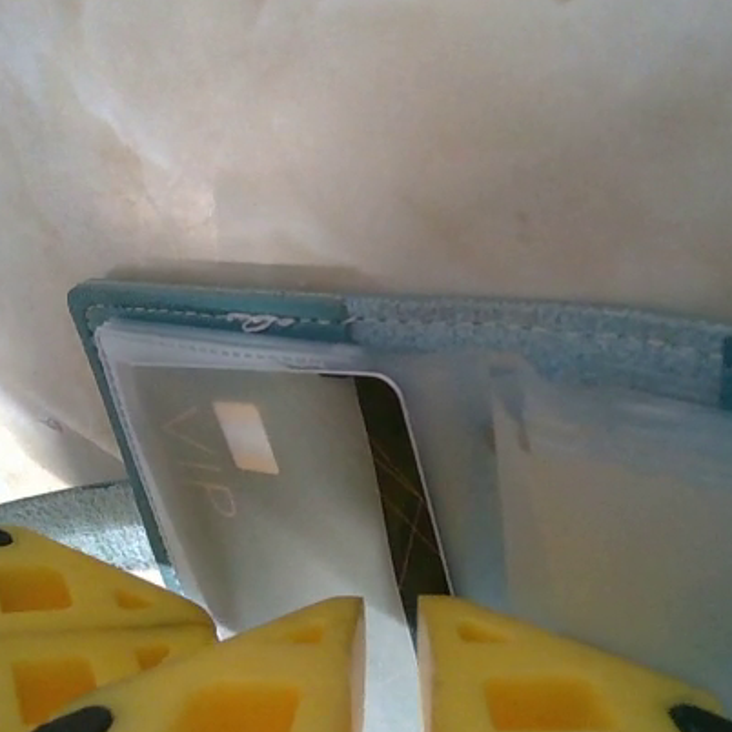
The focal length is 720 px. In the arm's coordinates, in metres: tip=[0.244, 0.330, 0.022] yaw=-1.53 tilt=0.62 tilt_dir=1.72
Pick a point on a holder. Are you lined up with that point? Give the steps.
Holder: at (208, 305)
Where the gripper would land if lowered straight down: (417, 600)
Offset right in the picture ~ -0.037 m
Offset up in the picture ~ 0.035 m
Picture right, in the arm's axes = (cos(yaw), sin(yaw)) = (cos(-1.53), sin(-1.53)) = (0.041, -0.999)
Picture up, in the arm's axes = (-sin(yaw), cos(yaw)) = (0.999, 0.041)
Move = offset right * picture right + offset up * picture up = -0.037 * (0.041, -0.999) + 0.035 * (0.999, 0.041) = (0.033, 0.038) m
Target = tip + move = (0.244, 0.330) + (0.033, 0.038) = (0.277, 0.368) m
Distance to move = sqrt(0.033**2 + 0.038**2) = 0.050 m
Lined up (within 0.02 m)? 0.050 >= 0.02, so no
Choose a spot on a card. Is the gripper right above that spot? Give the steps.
Card: at (405, 481)
Where the gripper would land if lowered straight down: (417, 600)
Offset right in the picture ~ -0.003 m
Offset up in the picture ~ 0.019 m
Picture right, in the arm's axes = (cos(yaw), sin(yaw)) = (cos(-1.53), sin(-1.53)) = (0.041, -0.999)
Picture up, in the arm's axes = (-sin(yaw), cos(yaw)) = (0.999, 0.041)
Move = offset right * picture right + offset up * picture up = -0.003 * (0.041, -0.999) + 0.019 * (0.999, 0.041) = (0.019, 0.004) m
Target = tip + move = (0.244, 0.330) + (0.019, 0.004) = (0.263, 0.334) m
Distance to move = sqrt(0.019**2 + 0.004**2) = 0.019 m
Lined up (within 0.02 m)? 0.019 < 0.02, so yes
